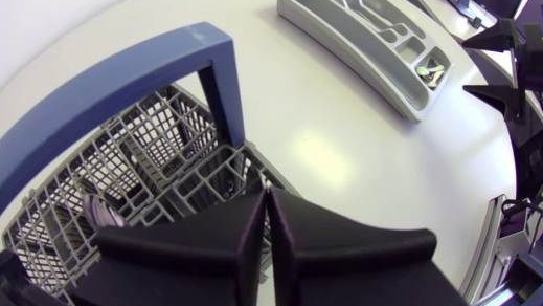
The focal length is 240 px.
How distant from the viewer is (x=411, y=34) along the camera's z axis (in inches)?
15.59

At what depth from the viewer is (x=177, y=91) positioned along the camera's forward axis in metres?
0.164

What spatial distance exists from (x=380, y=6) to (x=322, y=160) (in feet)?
1.501

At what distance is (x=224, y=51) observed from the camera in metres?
0.074

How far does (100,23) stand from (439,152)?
2.330ft

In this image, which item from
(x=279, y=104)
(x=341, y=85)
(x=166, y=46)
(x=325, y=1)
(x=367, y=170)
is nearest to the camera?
(x=166, y=46)

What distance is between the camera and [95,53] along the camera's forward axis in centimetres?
32.1

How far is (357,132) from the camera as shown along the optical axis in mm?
316

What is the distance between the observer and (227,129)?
12.6 cm

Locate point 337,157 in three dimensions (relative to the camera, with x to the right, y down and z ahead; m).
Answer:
(0.084, 0.007, 0.295)

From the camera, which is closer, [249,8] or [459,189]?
[459,189]

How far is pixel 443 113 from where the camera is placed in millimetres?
366

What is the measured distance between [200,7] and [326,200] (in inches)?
16.89

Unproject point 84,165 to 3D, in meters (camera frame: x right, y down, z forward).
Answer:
(-0.128, 0.011, 0.126)

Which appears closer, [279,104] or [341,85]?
[279,104]

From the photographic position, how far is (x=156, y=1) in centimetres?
40.5

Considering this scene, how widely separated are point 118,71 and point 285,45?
0.368 m
